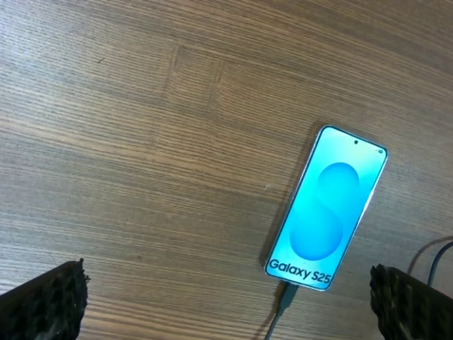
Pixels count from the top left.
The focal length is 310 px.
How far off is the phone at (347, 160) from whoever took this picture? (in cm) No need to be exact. 27 centimeters
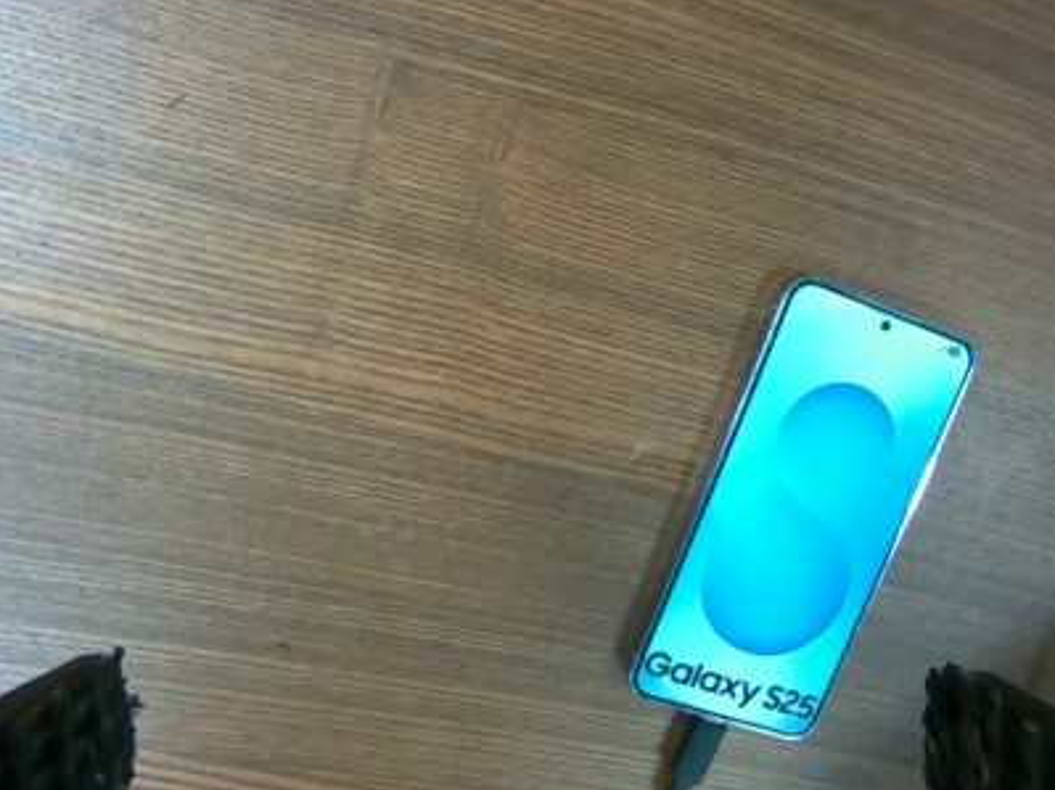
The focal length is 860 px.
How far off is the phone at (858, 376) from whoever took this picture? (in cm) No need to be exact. 27 centimeters
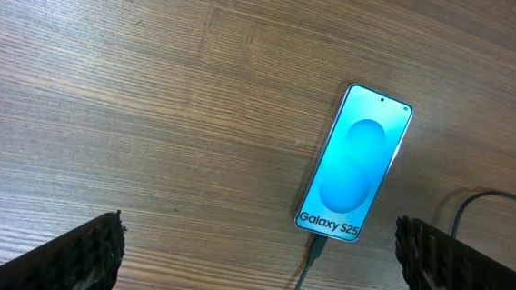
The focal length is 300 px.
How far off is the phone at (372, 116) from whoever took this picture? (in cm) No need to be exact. 27 centimeters
